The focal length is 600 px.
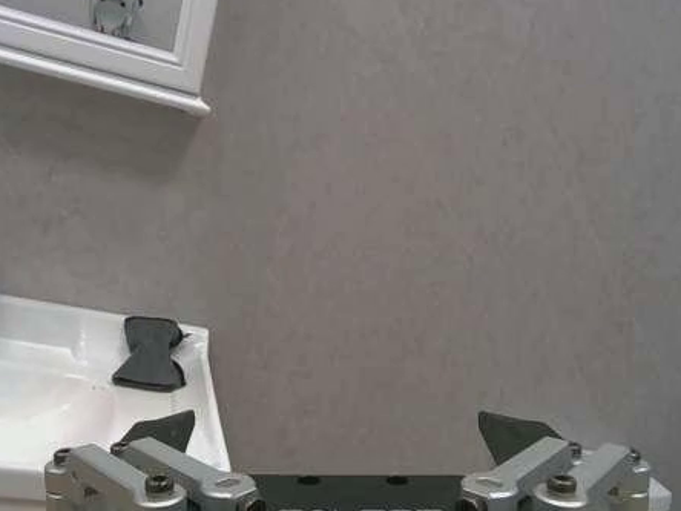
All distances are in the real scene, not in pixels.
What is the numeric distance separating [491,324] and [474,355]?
0.228 ft

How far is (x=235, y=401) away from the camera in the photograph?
1092 millimetres

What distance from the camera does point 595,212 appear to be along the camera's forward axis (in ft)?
3.964

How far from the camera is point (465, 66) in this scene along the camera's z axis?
1076mm

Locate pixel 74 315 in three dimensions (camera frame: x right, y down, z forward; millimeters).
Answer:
(-442, 99, 972)

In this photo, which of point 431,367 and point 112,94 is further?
point 431,367

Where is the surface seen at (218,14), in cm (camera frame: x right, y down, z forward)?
(-19.2, -37.9, 95.1)

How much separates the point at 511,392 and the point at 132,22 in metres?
0.975

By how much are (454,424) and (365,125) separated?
0.624 m

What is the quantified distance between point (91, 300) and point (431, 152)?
25.41 inches

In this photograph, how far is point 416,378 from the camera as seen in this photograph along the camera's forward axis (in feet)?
3.873

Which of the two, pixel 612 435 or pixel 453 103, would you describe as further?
pixel 612 435

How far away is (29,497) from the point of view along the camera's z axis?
58.0 centimetres

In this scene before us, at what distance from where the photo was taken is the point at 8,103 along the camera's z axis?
0.902 meters

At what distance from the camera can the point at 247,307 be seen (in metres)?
1.064

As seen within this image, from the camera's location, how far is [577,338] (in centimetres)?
125.8

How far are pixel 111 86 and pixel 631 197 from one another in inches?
38.69

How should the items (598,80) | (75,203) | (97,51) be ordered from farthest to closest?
(598,80)
(75,203)
(97,51)

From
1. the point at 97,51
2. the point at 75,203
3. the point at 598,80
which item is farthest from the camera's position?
the point at 598,80

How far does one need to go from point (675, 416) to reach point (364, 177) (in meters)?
0.917

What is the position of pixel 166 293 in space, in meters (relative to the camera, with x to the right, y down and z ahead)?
(-0.300, 0.066, 1.022)

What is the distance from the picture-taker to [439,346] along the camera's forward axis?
1.180 meters

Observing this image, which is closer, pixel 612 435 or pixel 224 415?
pixel 224 415
